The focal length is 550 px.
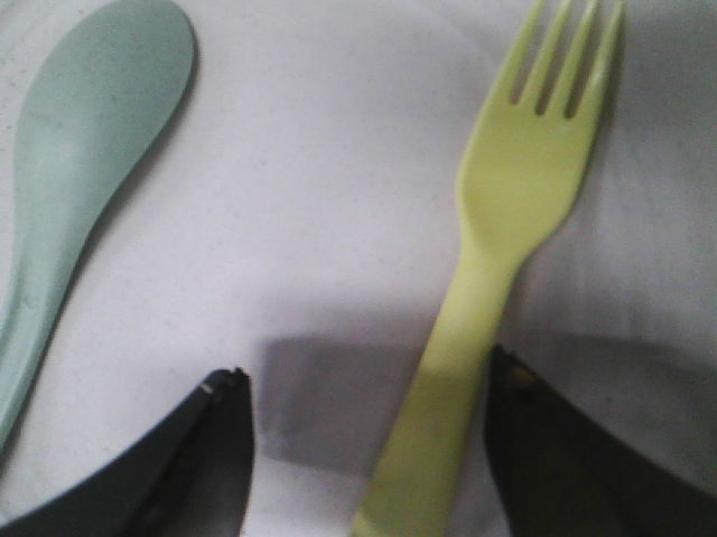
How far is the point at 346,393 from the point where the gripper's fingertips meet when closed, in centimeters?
2.0

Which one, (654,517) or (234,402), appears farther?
(234,402)

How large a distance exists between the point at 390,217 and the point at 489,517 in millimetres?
78

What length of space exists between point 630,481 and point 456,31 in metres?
0.099

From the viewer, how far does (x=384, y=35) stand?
0.132 meters

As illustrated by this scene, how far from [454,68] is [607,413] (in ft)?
0.282

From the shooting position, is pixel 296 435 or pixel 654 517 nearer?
pixel 654 517

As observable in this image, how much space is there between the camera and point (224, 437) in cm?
9.9

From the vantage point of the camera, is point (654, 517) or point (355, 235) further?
point (355, 235)

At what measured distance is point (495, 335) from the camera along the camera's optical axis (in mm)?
126

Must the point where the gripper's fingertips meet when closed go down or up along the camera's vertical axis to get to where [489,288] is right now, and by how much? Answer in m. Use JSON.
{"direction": "up", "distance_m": 0.025}

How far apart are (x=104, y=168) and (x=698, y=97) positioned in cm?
13.7

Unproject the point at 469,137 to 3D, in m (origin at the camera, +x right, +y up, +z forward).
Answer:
(0.027, 0.028, 0.129)

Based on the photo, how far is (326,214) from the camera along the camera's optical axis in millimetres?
136

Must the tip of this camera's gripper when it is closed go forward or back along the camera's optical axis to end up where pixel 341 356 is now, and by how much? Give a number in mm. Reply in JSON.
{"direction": "forward", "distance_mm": 20}

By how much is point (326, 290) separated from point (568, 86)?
72 mm

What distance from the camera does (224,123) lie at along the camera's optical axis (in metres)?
0.140

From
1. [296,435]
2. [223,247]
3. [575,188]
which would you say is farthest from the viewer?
[223,247]

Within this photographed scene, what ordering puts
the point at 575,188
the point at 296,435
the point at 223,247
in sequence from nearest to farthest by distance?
1. the point at 296,435
2. the point at 575,188
3. the point at 223,247

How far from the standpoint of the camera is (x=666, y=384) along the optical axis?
124mm

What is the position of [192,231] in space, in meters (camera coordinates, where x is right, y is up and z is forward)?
(-0.042, 0.006, 0.142)

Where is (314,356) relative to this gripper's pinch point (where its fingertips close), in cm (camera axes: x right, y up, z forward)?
(-1.3, 0.7, 2.1)

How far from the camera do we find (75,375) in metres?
0.148

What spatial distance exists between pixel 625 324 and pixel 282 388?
7.9cm

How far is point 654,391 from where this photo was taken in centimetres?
12.4

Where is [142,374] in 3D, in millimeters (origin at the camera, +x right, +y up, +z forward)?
(-55, -31, 145)

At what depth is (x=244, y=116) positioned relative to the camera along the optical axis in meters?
0.139
